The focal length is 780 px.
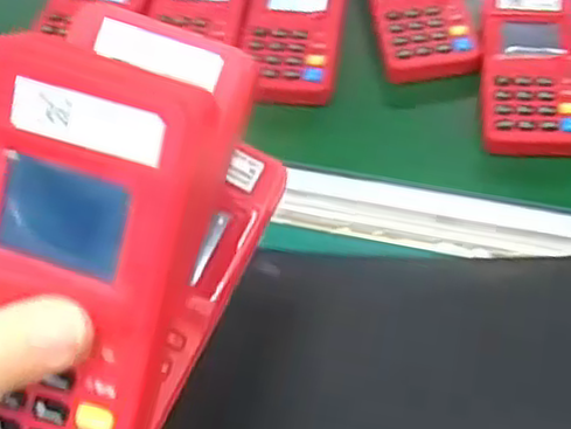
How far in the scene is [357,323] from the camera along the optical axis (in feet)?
1.26

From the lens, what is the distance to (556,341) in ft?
1.22

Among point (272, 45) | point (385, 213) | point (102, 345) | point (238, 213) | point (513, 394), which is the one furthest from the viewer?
point (272, 45)

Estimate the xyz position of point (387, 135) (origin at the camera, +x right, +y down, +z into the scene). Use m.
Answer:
(0.063, -0.049, 0.476)

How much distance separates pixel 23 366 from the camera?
21.9 cm

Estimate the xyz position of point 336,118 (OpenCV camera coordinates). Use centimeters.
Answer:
(3.2, -5.9, 47.7)

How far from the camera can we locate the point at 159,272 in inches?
8.54

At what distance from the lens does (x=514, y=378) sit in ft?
1.22

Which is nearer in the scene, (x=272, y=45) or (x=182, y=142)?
(x=182, y=142)

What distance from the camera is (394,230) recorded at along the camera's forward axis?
0.43 m

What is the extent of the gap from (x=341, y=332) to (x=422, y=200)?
0.09 m

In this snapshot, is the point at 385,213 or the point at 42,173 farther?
the point at 385,213

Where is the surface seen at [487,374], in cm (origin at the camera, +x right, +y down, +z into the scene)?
(9.8, 7.7, 37.6)

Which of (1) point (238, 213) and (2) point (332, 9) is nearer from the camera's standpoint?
(1) point (238, 213)

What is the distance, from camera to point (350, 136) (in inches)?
18.61

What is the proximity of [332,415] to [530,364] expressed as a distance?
0.10 metres

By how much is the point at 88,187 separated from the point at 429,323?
8.56 inches

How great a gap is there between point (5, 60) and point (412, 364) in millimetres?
243

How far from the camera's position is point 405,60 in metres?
0.48

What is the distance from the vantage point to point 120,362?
0.23 metres

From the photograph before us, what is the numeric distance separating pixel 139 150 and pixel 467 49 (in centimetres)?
32.3

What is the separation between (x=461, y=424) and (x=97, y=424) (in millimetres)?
195

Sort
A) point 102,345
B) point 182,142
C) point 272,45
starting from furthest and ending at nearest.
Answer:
point 272,45 > point 102,345 > point 182,142
